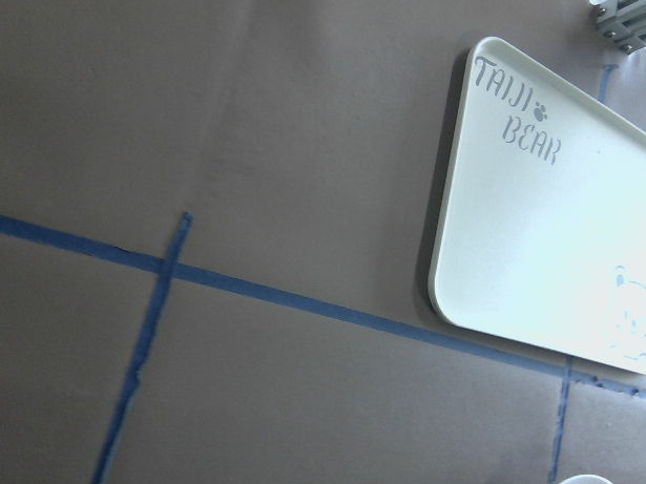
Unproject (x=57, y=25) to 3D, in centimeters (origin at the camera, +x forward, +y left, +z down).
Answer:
(28.6, 15.7, -12.8)

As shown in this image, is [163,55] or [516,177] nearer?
[163,55]

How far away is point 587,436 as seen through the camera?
0.486 meters

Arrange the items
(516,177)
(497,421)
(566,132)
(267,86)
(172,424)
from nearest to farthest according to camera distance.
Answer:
1. (172,424)
2. (267,86)
3. (497,421)
4. (516,177)
5. (566,132)

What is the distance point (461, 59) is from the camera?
43.4cm

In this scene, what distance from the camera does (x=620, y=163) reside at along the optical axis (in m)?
0.540

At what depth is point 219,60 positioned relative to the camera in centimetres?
33.0

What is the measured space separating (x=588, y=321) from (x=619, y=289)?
0.210 ft

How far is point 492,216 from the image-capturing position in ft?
1.459

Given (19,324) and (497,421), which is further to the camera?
(497,421)

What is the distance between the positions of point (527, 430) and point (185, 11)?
1.466ft

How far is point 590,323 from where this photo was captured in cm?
50.0

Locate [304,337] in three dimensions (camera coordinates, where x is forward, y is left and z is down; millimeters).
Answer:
(345, 13, 68)

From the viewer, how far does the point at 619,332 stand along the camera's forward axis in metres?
0.522

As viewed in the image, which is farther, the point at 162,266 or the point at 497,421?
the point at 497,421

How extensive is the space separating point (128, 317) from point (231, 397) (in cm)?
8.4

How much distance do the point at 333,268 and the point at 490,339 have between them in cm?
17.1

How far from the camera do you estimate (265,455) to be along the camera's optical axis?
1.072 feet

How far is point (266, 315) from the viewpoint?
0.333 m

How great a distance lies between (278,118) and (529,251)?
27.4 cm

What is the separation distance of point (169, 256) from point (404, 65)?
0.803 ft

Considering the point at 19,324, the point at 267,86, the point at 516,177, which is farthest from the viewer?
the point at 516,177

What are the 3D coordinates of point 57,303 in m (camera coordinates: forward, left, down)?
(0.276, 0.151, 0.035)
